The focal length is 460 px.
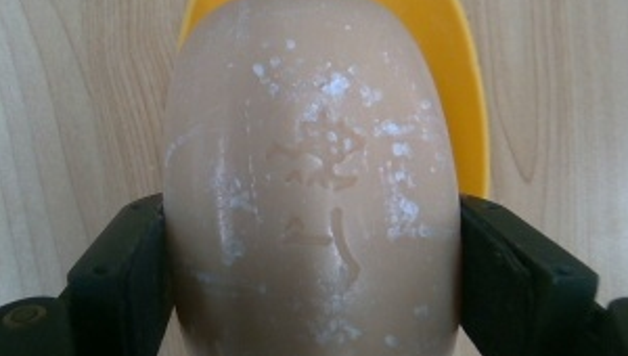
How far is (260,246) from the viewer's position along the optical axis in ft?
0.24

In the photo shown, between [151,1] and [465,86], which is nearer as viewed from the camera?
[465,86]

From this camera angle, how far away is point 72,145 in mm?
153

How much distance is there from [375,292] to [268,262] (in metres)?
0.02

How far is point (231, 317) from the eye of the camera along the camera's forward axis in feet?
0.24

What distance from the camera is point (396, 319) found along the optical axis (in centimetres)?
7.6

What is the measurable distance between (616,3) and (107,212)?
0.21m

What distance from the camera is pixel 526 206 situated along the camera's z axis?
18.3 centimetres

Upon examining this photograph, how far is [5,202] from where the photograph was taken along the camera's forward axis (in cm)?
14.9

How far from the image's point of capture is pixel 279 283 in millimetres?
72

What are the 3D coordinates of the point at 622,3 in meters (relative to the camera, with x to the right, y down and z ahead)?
(0.118, -0.067, 0.189)

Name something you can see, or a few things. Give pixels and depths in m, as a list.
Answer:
- yellow bowl (446, 47): 0.120 m
- beige oval soap bar (312, 212): 0.072 m

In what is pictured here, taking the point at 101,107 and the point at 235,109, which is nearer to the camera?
the point at 235,109

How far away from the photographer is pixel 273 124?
0.242ft

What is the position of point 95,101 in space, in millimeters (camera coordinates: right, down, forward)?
(-77, -27, 155)

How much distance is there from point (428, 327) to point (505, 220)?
0.080 feet

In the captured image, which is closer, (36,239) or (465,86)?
(465,86)
